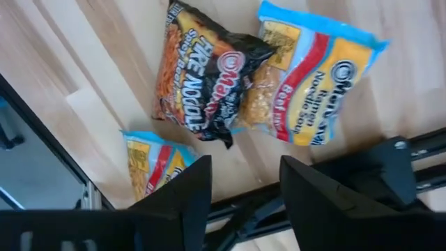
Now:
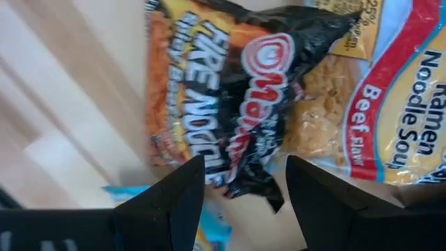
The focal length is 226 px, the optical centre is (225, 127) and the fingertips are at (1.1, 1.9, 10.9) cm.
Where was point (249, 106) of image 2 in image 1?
[218, 87]
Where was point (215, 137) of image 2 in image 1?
[198, 102]
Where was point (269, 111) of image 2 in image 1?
[228, 91]
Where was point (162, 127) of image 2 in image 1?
[169, 93]
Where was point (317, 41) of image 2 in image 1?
[255, 58]
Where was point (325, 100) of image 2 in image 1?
[263, 90]
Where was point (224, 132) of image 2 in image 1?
[203, 100]
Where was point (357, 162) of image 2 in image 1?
[278, 128]
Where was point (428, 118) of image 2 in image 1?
[313, 107]
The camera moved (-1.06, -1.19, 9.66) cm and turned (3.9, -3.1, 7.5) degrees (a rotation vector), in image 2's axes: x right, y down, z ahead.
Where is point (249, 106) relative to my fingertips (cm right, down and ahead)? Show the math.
Match in image 1: (218, 87)
Lens distortion: small
Without the rotation = (218, 87) rotated by (-3.9, 3.1, -7.5) degrees = (226, 103)
Disparity in x = 226 − 249 = -23 px
Pixels from centre = 226 − 225 = 1 px
Depth = (focal length × move right − pixels from centre × move ahead) ÷ disparity = (226 × (-1.06) − 1 × 9.66) ÷ (-23) = (-239.56 − 9.66) ÷ (-23) = -249.22 ÷ (-23) = 10.8 cm
Right of the camera = (x − centre x) × depth ÷ focal length = (249 − 225) × 10.8 ÷ 226 = 1.1 cm
Down from the camera = (y − centre y) × depth ÷ focal length = (106 − 127) × 10.8 ÷ 226 = -1.0 cm
Offset = (right, down, depth) − fingertips = (1.1, -1.0, 10.8) − (1.1, 1.9, 10.9) = (0.0, -2.9, -0.1) cm
Between the fingers? no
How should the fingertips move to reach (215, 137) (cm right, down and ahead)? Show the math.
Match in image 1: (198, 102)
Lens distortion: small
Without the rotation = (198, 102) rotated by (-3.9, 3.1, -7.5) degrees = (208, 120)
Disparity in y = 120 − 137 = -17 px
Pixels from centre = 120 − 127 = -7 px
Depth = (focal length × move down − pixels from centre × move ahead) ÷ disparity = (226 × (-1.19) − (-7) × 9.66) ÷ (-17) = (-268.94 − (-67.62)) ÷ (-17) = -201.32 ÷ (-17) = 11.8 cm
Right of the camera = (x − centre x) × depth ÷ focal length = (215 − 225) × 11.8 ÷ 226 = -0.5 cm
Down from the camera = (y − centre y) × depth ÷ focal length = (137 − 127) × 11.8 ÷ 226 = 0.5 cm
Offset = (right, down, depth) − fingertips = (-0.5, 0.5, 11.8) − (1.1, 1.9, 10.9) = (-1.6, -1.4, 0.9) cm
Between the fingers? maybe
